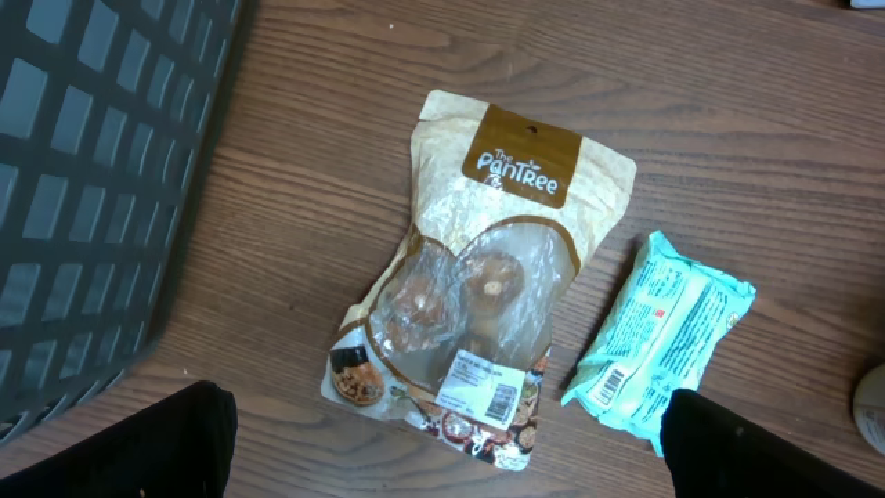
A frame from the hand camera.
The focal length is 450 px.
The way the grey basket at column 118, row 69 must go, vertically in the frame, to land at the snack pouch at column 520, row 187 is down.
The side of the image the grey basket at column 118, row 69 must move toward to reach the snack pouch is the right.
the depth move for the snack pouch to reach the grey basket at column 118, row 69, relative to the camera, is closer
